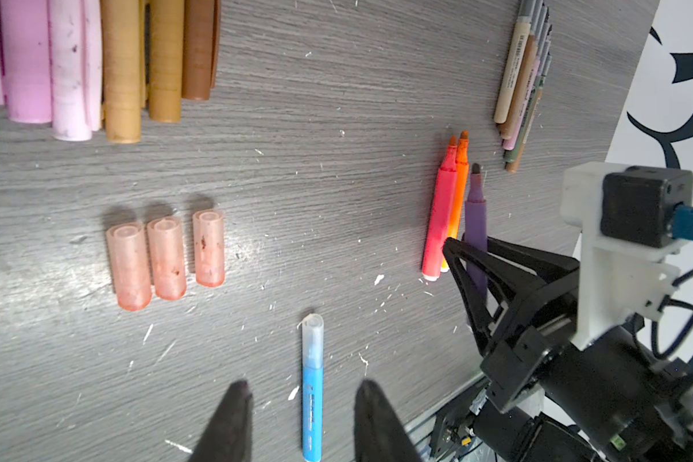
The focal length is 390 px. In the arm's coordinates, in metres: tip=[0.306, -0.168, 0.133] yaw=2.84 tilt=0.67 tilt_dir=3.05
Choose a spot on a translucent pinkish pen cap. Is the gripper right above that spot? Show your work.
Translucent pinkish pen cap: at (128, 253)
Spot straight below the gripper: (151, 240)
Offset right in the picture ≈ -0.012 m
Offset up in the picture ≈ -0.003 m
Picture right, in the arm's axes = (cos(yaw), sin(yaw)) = (cos(2.84), sin(2.84)) = (-0.955, 0.297)
Picture up, in the arm's axes = (-sin(yaw), cos(yaw)) = (-0.297, -0.955)
Move = offset right * picture right + offset up * picture up = -0.012 * (-0.955, 0.297) + (-0.003) * (-0.297, -0.955) = (0.012, -0.001) m
Target = tip + move = (0.306, -0.168) + (0.012, -0.001) = (0.318, -0.169) m
Distance to move = sqrt(0.012^2 + (-0.001)^2) = 0.012 m
Lined up (within 0.02 m)? 0.012 < 0.02, so yes
